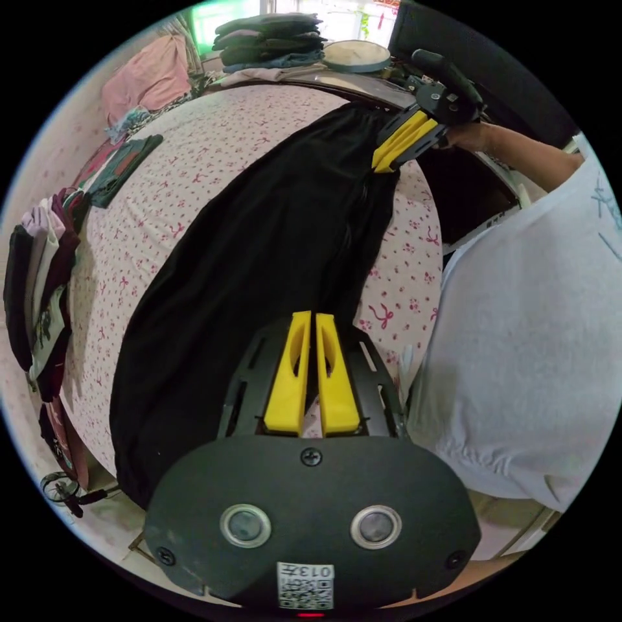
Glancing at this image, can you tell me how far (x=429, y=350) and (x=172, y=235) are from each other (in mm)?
480

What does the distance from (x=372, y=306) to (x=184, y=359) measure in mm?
285

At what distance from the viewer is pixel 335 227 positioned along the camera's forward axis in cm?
25.3

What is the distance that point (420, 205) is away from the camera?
28.0 centimetres

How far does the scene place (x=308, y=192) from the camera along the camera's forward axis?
0.261 metres

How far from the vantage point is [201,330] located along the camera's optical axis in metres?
0.229

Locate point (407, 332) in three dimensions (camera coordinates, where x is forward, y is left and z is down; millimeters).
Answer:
(251, -138, 24)

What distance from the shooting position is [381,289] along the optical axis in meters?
0.256

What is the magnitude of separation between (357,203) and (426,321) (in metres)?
0.217

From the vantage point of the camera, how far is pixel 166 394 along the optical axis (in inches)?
8.34

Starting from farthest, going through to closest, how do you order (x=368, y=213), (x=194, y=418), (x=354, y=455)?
(x=368, y=213)
(x=194, y=418)
(x=354, y=455)

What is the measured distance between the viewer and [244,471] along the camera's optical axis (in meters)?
0.041

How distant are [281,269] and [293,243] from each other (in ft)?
0.137

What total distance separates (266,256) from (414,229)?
9.97 inches

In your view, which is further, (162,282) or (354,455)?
(162,282)

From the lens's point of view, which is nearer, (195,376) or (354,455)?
(354,455)

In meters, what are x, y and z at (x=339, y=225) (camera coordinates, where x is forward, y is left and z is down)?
(0.253, -0.038, -0.135)

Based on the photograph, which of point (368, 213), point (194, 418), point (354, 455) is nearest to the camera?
point (354, 455)

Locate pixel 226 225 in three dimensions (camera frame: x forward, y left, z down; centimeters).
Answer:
(24.6, 13.8, -14.2)

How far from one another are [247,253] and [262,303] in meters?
0.079

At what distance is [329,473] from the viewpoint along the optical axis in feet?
0.137

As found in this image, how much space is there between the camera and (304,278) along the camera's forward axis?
0.241 m
